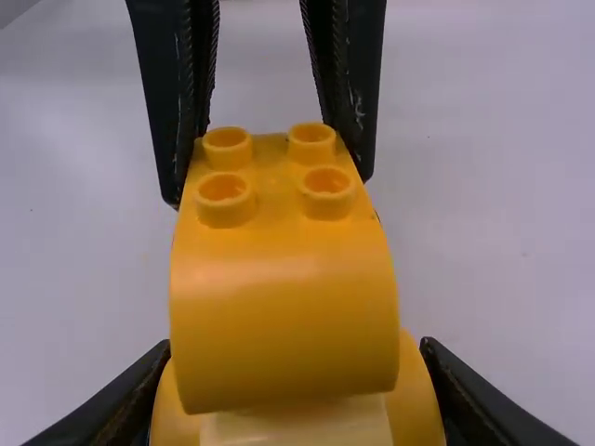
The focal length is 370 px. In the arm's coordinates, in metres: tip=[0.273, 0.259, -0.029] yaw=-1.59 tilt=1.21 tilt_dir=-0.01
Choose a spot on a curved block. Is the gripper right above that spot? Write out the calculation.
Curved block: pixel (284, 308)
Where the gripper would land: (301, 360)
Gap right in the picture ≈ -0.001 m
Gap up in the picture ≈ -0.012 m (measured parallel to the ground, though from here the point appears above the landing spot)
Picture right, in the arm's axes = (cos(yaw), sin(yaw)) = (cos(-1.59), sin(-1.59)) = (-0.019, -1.000)
Picture up, in the arm's axes = (-sin(yaw), cos(yaw)) = (1.000, -0.019)
Move = gap right × picture right + gap up × picture up = -0.001 × (-0.019, -1.000) + (-0.012) × (1.000, -0.019) = (-0.012, 0.001) m
New position = tip + move = (0.273, 0.259) + (-0.012, 0.001) = (0.261, 0.260) m
Distance to move = √((-0.012)² + 0.001²) = 0.012 m
Lined up (within 0.02 m)? 0.012 < 0.02, so yes
